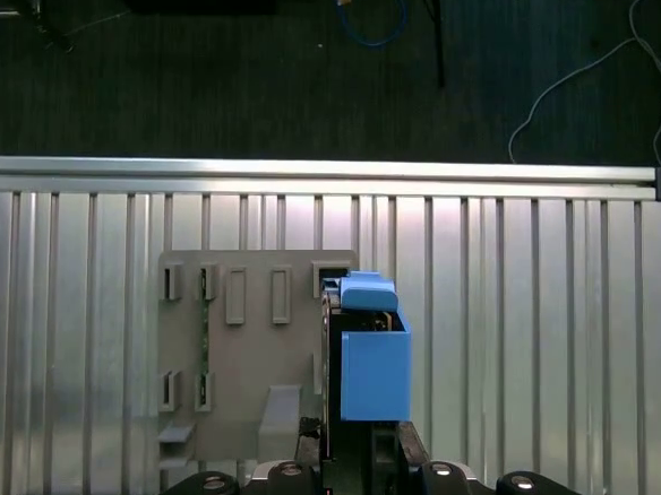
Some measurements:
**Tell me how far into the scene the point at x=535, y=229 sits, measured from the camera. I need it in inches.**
19.4 inches

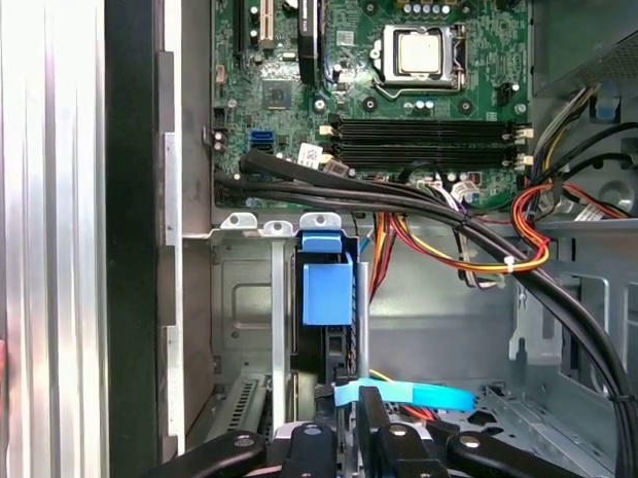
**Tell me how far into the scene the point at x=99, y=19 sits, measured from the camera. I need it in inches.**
12.8 inches

